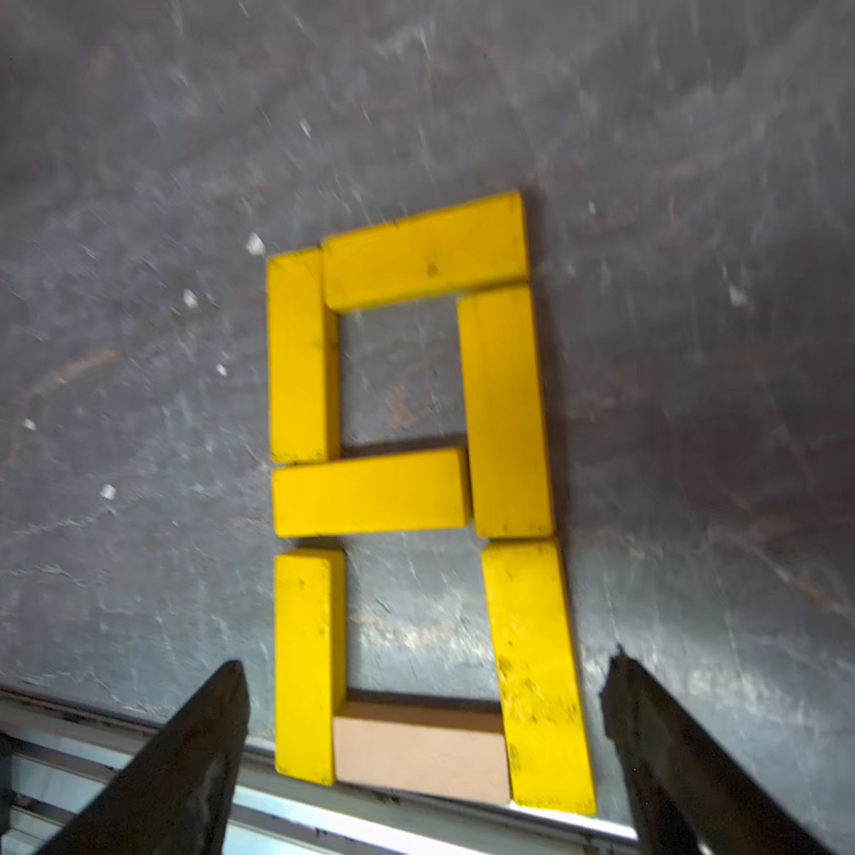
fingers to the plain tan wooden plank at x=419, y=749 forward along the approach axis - 2.2 inches
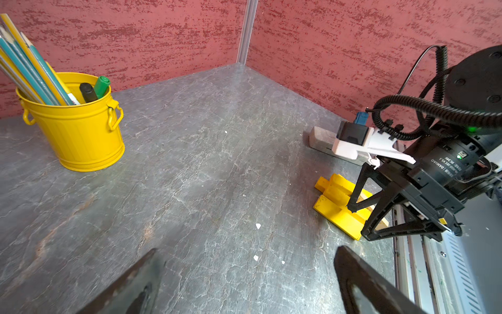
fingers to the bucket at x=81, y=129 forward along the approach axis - 6.8 inches
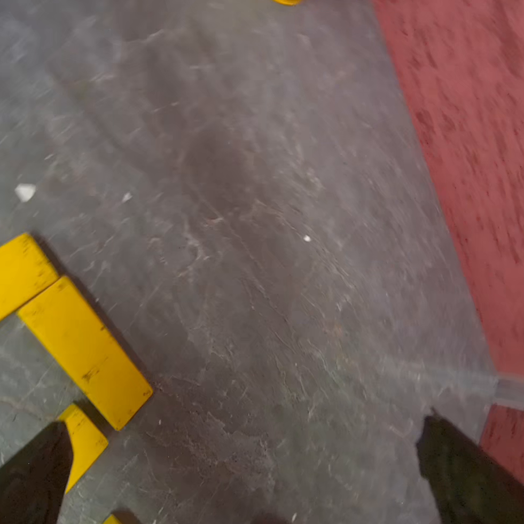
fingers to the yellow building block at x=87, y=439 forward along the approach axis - 2.9 inches
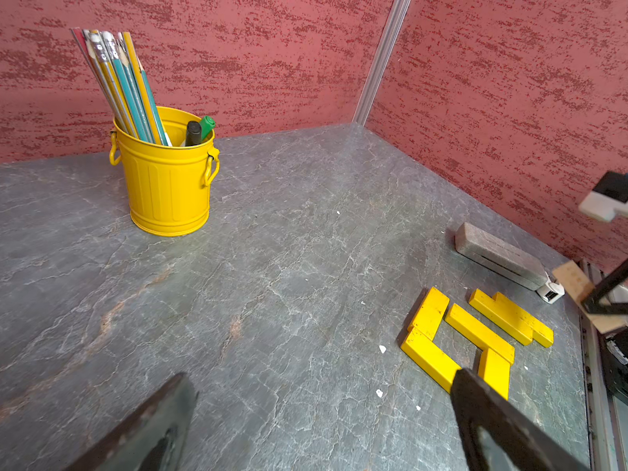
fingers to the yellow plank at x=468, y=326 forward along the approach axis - 8.3 inches
